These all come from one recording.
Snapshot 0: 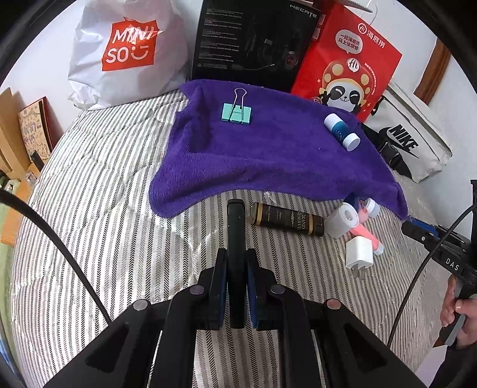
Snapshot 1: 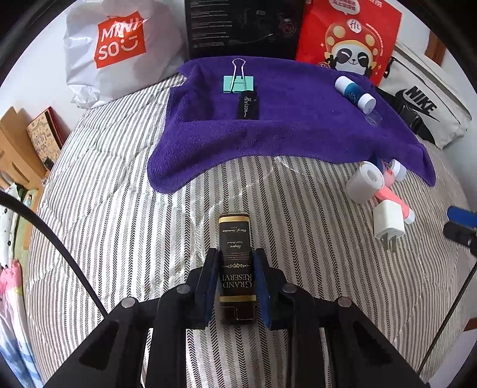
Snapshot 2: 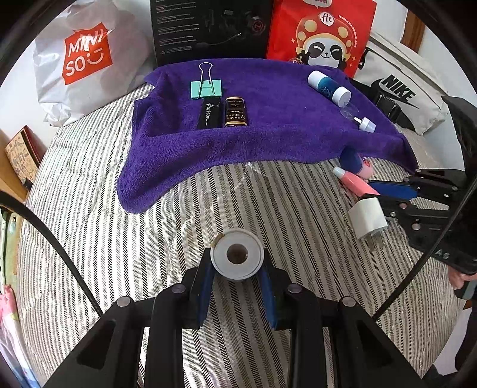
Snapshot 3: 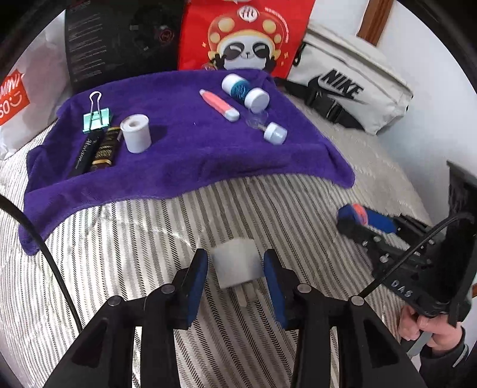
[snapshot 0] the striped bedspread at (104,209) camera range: 0.150 m
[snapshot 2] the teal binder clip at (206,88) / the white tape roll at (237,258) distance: 0.216 m
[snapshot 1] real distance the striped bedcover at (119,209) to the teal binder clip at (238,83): 0.215 m
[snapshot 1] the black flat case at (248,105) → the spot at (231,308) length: 0.198 m
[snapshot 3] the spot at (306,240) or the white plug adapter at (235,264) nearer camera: the white plug adapter at (235,264)
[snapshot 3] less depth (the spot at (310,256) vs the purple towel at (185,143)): the spot at (310,256)
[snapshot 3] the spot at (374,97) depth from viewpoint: 0.255 m
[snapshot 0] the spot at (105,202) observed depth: 0.153 m
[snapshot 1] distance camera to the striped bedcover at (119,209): 0.142 m
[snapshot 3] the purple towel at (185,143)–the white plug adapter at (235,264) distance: 0.141 m
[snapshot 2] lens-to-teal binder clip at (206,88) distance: 0.205 m
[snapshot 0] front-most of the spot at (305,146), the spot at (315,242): the spot at (315,242)
